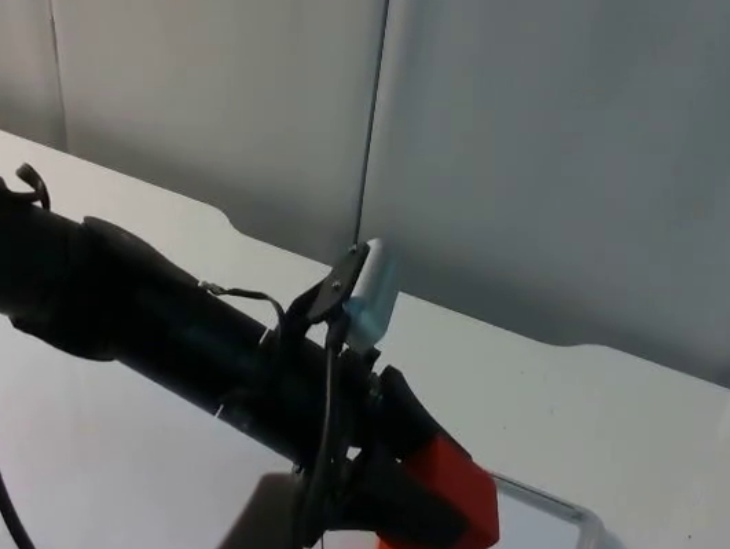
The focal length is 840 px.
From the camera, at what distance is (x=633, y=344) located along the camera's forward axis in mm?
818

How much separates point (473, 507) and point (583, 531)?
0.189 m

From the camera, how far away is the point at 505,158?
775 mm

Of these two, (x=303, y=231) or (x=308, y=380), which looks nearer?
(x=308, y=380)

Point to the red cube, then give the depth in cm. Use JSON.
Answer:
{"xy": [451, 497], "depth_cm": 44.1}

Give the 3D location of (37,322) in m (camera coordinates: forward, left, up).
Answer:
(0.390, 0.153, -0.023)

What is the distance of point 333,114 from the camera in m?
0.833

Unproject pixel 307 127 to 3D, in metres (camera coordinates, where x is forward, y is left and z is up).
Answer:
(0.855, 0.059, 0.149)

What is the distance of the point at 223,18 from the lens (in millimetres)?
833

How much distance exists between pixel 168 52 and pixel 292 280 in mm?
281

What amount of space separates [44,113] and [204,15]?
0.292 metres

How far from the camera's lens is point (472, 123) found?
30.36 inches

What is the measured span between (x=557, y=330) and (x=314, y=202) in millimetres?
286

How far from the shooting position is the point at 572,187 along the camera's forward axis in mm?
761

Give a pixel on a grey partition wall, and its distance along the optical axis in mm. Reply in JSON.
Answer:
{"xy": [520, 121], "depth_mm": 751}

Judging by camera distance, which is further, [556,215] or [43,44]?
[43,44]

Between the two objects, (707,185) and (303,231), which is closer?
(707,185)

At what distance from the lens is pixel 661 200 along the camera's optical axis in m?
0.732

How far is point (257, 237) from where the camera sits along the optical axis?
37.79 inches
